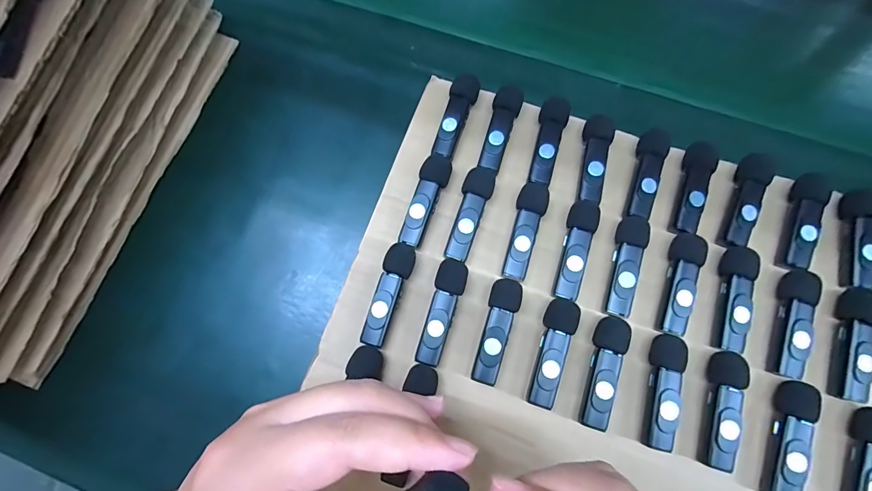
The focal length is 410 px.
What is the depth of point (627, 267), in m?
0.249
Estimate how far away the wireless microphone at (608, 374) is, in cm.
24.2
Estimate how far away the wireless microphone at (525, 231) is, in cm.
26.4
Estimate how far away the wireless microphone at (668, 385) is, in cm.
23.8
